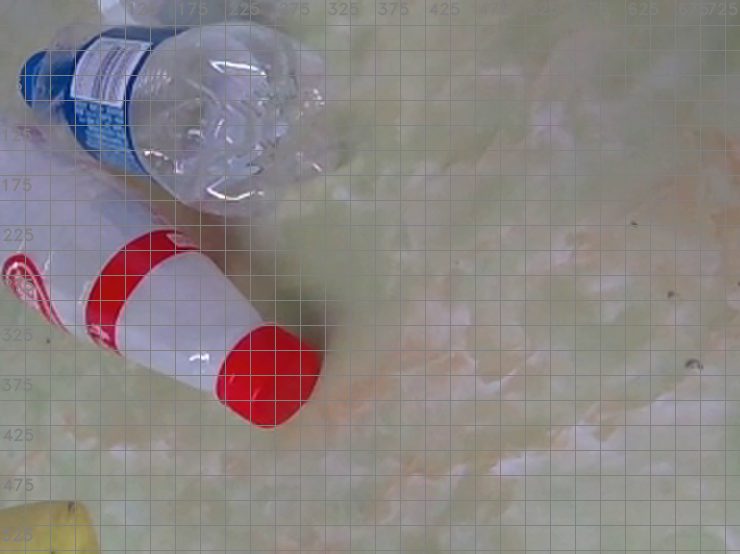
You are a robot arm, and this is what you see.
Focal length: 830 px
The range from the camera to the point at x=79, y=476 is 36.7 centimetres.
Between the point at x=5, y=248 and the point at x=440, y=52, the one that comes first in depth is the point at x=440, y=52.
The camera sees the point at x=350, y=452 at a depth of 27.9 centimetres.
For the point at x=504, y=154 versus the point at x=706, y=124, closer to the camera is the point at x=706, y=124.
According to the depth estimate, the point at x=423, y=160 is 27.2 centimetres from the camera.
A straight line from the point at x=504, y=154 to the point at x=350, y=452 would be 10.9 centimetres long.
